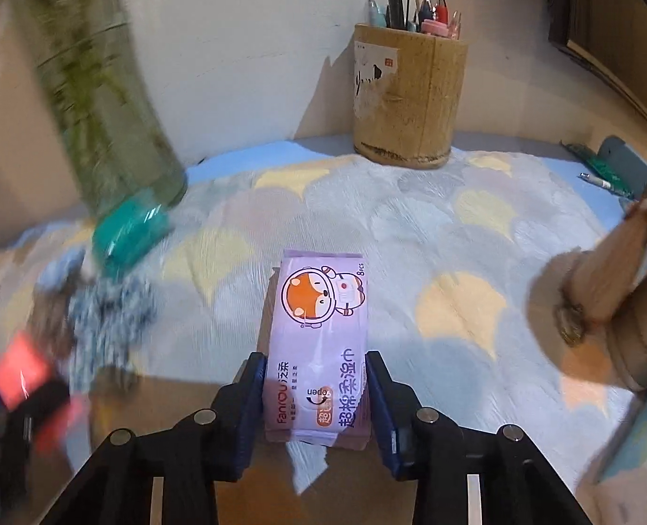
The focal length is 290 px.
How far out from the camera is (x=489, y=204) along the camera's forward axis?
193 millimetres

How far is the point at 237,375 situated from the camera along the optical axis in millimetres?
117

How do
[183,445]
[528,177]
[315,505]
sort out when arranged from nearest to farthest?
1. [183,445]
2. [315,505]
3. [528,177]

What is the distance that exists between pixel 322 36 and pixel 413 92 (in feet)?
0.339

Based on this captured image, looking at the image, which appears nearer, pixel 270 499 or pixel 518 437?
pixel 518 437

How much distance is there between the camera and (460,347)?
12.5cm

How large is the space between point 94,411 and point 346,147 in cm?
27.5

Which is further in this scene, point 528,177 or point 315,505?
point 528,177

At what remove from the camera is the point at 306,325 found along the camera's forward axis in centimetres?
11.4

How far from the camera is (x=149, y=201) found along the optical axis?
167mm

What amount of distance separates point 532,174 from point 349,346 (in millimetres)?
269

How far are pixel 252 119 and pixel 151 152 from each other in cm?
10.2

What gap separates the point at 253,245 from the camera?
16.7 centimetres

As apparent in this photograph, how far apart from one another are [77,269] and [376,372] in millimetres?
161

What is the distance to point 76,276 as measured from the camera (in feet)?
0.389

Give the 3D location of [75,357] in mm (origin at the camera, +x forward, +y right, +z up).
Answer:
(91, -112, -41)

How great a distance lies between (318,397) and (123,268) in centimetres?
13.8

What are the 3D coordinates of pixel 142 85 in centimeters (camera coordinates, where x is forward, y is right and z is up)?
(15.7, -13.1, 13.7)

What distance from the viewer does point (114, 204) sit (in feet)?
0.631

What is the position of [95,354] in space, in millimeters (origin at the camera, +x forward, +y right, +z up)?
(96, -102, -39)

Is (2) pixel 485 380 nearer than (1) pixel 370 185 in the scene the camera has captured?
Yes

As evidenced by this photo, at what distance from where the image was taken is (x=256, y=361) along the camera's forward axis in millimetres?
106

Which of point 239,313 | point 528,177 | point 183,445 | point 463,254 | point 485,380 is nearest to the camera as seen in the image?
point 183,445
